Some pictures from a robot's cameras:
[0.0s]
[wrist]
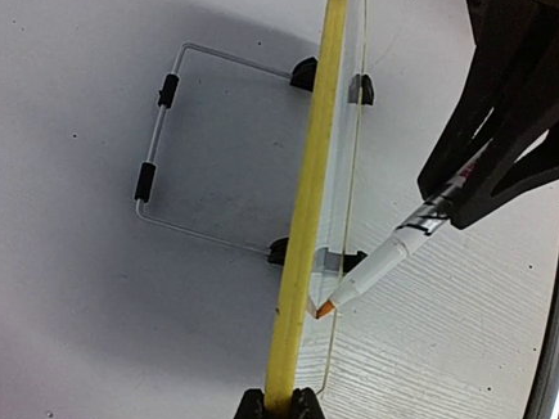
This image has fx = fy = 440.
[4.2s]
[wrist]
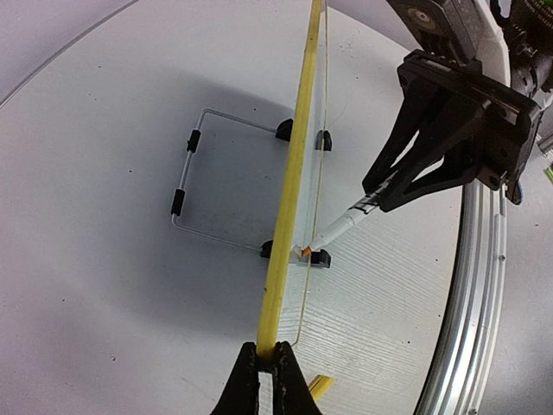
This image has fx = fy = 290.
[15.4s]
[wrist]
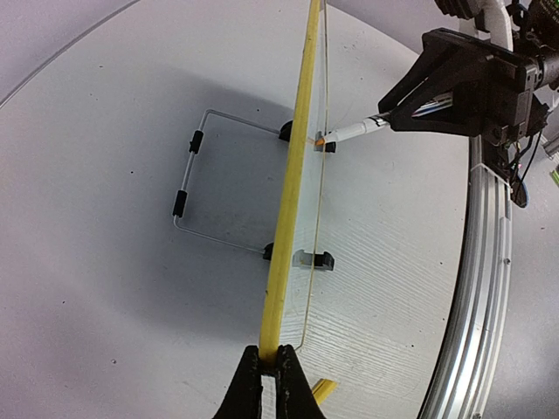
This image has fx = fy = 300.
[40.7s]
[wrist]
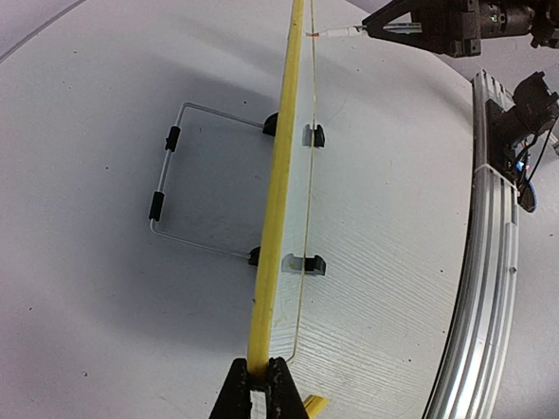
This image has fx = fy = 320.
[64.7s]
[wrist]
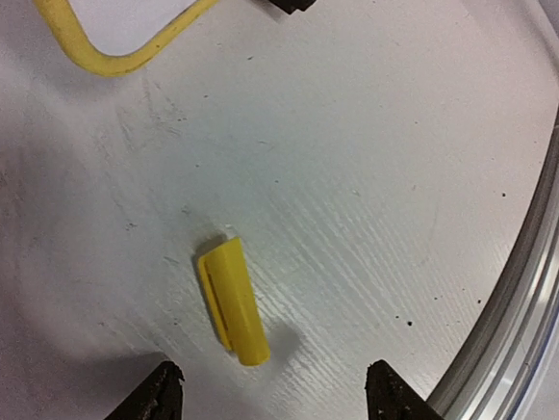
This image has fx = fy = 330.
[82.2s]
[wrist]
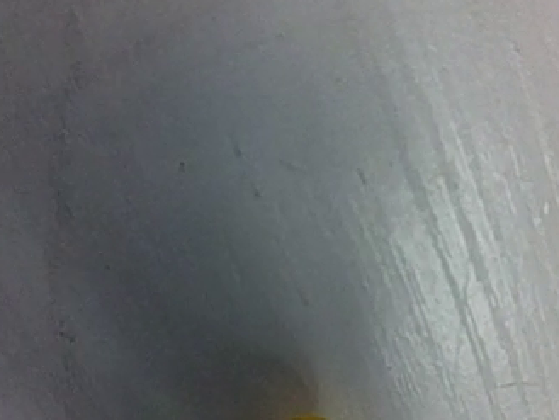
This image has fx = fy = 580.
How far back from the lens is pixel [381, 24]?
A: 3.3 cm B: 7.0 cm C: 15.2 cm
B
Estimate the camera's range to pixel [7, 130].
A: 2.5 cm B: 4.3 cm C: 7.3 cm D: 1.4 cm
C
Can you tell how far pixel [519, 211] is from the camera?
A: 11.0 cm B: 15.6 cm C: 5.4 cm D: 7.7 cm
D
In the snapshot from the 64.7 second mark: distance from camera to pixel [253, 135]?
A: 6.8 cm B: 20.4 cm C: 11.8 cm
C
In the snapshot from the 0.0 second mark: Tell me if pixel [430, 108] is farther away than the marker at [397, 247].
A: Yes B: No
A
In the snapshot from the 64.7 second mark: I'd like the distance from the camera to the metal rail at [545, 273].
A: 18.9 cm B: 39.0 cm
A
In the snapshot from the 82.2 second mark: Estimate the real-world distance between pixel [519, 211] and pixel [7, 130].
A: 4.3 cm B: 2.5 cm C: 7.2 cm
C
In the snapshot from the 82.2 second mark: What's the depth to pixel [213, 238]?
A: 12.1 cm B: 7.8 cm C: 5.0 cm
B
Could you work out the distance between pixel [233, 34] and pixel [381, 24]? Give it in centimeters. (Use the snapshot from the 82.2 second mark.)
1.9 cm
